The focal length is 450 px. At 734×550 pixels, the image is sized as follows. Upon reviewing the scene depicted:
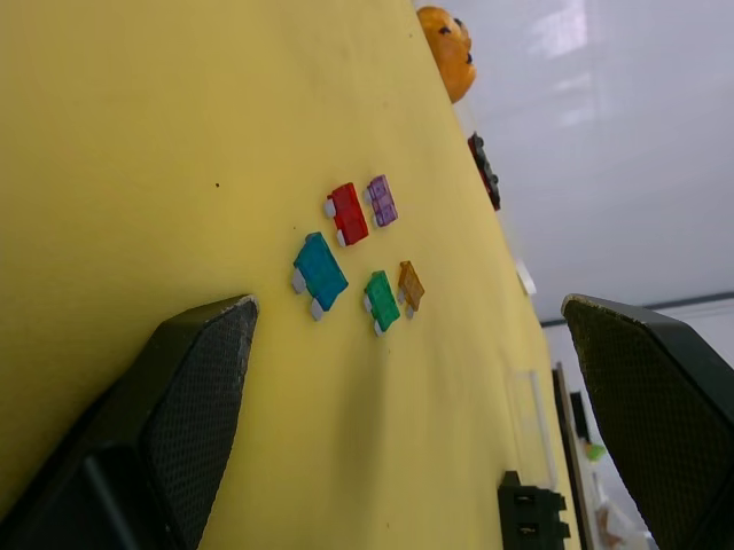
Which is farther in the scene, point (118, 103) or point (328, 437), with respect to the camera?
point (328, 437)

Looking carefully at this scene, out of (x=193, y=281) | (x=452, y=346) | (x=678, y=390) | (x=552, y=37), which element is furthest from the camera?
(x=552, y=37)

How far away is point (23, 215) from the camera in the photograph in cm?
6.3

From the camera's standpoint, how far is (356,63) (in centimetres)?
20.5

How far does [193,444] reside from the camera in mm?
65

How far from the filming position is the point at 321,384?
12.1cm

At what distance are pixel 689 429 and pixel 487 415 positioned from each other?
0.246 meters

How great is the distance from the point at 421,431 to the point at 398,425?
2.5 centimetres

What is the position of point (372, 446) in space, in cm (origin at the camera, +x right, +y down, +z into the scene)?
(0.2, 5.3, 13.9)

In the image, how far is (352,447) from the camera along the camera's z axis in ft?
0.421

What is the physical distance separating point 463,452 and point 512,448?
0.132m

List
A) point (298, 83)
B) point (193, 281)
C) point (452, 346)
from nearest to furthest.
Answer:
point (193, 281), point (298, 83), point (452, 346)

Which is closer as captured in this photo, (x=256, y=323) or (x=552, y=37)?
(x=256, y=323)

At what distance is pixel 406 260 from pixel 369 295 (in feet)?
0.171

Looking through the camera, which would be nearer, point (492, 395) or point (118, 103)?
point (118, 103)

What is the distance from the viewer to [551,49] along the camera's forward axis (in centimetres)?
87.5

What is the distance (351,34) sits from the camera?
0.208 metres

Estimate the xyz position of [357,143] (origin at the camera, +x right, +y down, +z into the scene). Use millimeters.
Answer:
(-4, -54, 187)

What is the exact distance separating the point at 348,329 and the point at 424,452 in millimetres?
70

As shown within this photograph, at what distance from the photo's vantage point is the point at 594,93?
3.111ft

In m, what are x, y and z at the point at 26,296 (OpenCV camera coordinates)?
(-0.047, 0.003, 0.062)

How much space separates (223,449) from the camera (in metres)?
0.076
